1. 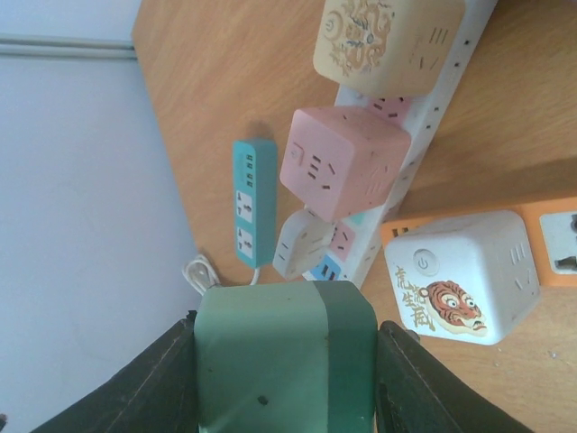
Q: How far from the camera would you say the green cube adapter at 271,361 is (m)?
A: ~0.085 metres
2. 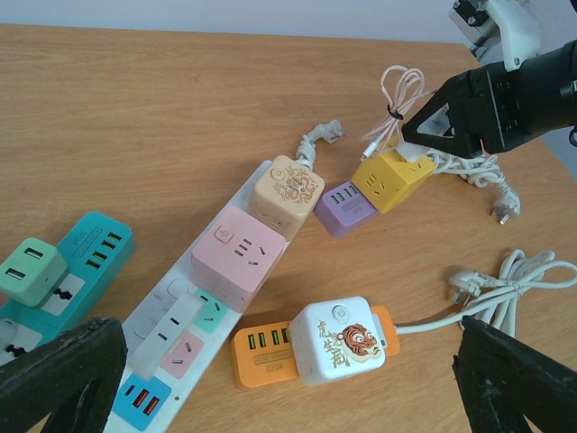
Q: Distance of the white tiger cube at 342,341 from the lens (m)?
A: ~0.265 metres
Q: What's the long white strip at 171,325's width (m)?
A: ~0.018 metres
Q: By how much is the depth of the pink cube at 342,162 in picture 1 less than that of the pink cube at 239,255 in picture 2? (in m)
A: 0.068 metres
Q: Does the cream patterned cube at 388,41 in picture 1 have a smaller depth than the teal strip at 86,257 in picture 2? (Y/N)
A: Y
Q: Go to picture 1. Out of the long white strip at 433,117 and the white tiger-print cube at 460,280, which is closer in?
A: The white tiger-print cube
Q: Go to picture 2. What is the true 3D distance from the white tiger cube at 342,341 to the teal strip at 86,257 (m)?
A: ~0.230 metres
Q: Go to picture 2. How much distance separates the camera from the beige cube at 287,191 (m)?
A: ~0.327 metres
